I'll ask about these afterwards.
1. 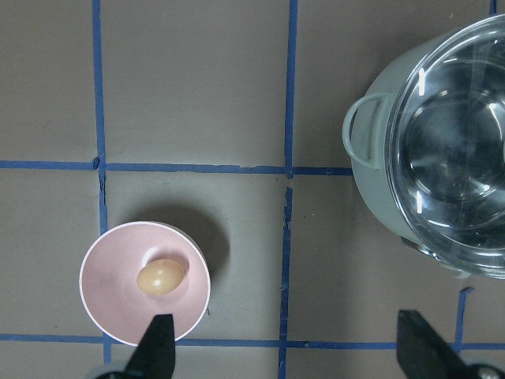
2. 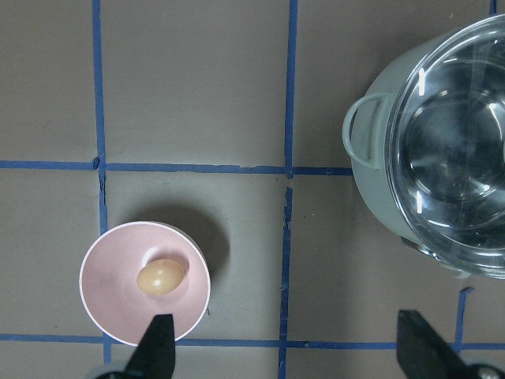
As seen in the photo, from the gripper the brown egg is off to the left.
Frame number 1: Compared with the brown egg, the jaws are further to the right in the image.
